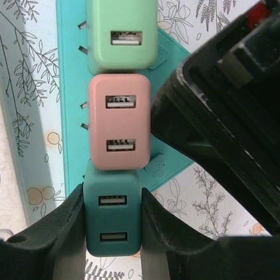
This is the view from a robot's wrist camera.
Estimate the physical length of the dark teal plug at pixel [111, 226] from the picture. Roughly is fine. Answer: Roughly 4 cm.
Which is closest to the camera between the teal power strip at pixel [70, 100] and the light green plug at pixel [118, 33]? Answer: The light green plug is closer.
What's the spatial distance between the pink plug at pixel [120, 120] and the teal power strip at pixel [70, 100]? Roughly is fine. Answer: They're about 5 cm apart.
